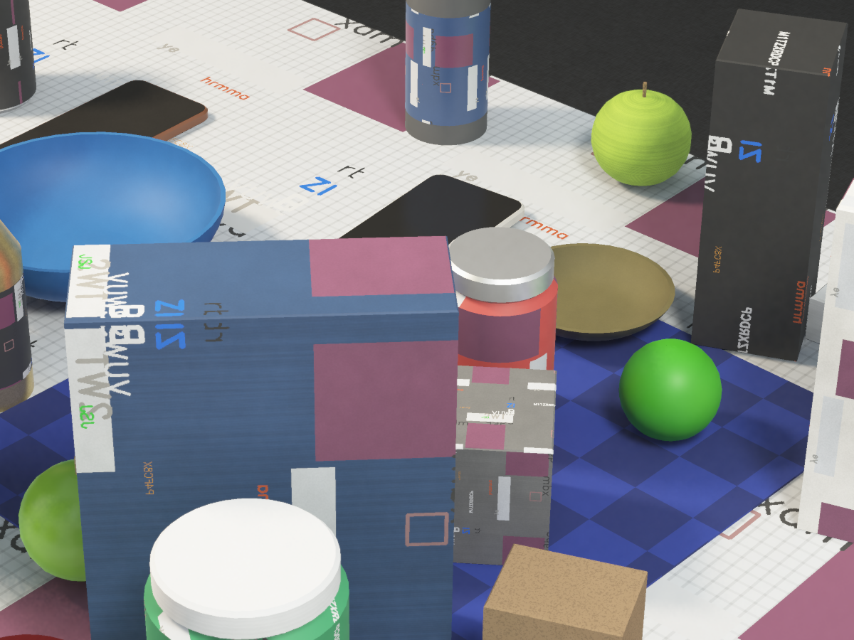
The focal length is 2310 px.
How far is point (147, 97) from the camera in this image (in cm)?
161.8

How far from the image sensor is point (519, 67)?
10.207ft

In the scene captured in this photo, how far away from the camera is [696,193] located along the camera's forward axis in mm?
1530

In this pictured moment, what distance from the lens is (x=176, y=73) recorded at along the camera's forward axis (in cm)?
166.8

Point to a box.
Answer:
(766, 181)

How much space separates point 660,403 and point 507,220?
26.0 cm

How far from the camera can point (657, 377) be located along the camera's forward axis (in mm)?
1255

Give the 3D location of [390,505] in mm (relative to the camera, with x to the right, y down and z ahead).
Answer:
(-17, 84, 1045)

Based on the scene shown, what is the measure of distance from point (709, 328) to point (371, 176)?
290mm

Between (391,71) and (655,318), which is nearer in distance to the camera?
(655,318)

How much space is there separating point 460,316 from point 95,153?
361mm

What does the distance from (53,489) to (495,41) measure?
6.882 feet

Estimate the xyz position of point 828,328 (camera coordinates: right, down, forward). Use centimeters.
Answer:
(20.0, 0.4, 115.5)

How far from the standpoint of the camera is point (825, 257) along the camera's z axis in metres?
1.461

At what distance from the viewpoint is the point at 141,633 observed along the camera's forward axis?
1.075 meters

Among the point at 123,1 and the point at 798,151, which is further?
the point at 123,1

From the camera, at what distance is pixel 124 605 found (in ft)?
3.495

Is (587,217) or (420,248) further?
(587,217)
